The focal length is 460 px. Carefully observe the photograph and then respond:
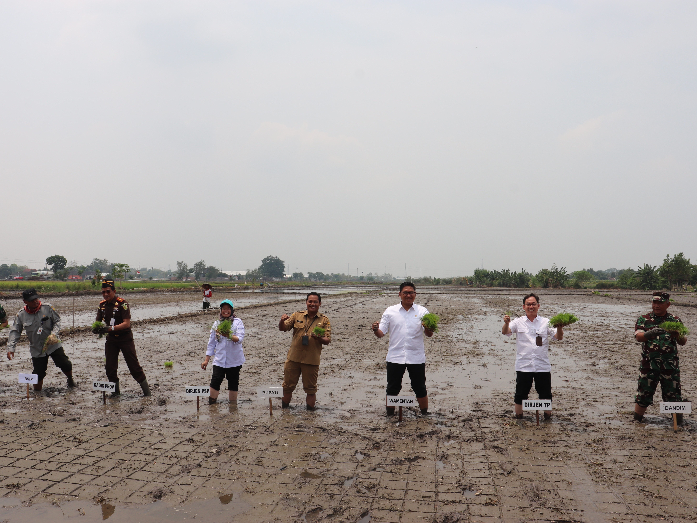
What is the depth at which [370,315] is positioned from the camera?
24953 mm

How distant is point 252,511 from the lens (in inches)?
167

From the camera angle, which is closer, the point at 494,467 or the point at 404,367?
the point at 494,467

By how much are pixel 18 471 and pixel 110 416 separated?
1.96 metres

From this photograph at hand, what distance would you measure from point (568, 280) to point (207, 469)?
84169 mm

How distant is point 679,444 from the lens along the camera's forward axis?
19.4ft

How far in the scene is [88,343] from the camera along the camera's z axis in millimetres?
14621

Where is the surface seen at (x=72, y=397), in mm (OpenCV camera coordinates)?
(-4856, 2392, 8079)

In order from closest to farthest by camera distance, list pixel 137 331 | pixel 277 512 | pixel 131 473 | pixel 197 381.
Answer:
pixel 277 512 → pixel 131 473 → pixel 197 381 → pixel 137 331

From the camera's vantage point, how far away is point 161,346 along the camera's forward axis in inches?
558

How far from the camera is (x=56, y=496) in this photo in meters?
4.49

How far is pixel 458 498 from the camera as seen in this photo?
4.51m

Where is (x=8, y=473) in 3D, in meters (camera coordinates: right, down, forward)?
(-3.69, 2.30, 4.97)

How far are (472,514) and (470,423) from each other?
2670 millimetres

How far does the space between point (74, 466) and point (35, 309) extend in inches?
170

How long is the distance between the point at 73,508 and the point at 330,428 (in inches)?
127

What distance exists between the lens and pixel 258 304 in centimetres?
3289

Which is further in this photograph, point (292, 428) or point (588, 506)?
point (292, 428)

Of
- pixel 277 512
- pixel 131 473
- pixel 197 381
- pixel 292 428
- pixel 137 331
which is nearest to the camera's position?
pixel 277 512

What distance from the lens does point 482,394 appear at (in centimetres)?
859

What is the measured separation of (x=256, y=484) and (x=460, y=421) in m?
3.35

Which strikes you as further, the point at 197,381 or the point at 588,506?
the point at 197,381

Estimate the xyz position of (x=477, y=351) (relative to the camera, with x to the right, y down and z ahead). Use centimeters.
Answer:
(376, 263, 1365)
